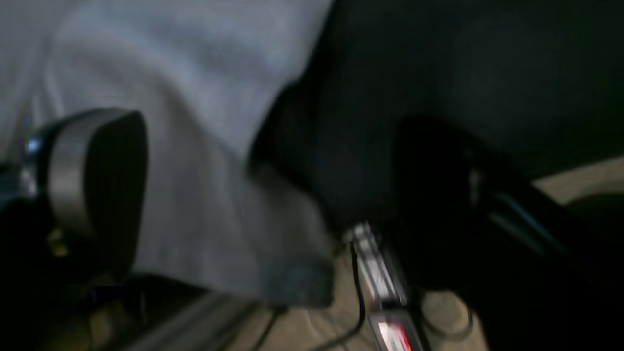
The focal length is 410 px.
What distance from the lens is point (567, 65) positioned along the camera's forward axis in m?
0.108

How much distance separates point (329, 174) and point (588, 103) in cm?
7.3

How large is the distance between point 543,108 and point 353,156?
54 millimetres

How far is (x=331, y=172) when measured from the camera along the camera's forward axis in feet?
0.463

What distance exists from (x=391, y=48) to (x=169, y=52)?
0.232 feet

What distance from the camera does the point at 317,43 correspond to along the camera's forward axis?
0.435 ft

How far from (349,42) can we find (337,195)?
5.0cm

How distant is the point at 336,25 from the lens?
0.424ft

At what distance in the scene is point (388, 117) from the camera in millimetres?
129

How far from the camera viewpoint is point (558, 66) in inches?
4.30

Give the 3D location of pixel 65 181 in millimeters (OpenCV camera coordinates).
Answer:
(-42, 1, 65)

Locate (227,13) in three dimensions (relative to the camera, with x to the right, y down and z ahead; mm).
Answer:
(-31, -58, 144)

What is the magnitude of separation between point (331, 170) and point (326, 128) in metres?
0.015

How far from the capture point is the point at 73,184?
0.214ft

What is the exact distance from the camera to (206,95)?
122mm

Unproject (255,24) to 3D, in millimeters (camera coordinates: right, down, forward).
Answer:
(-20, -52, 139)

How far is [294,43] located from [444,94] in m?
0.050

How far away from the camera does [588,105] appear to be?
0.357ft
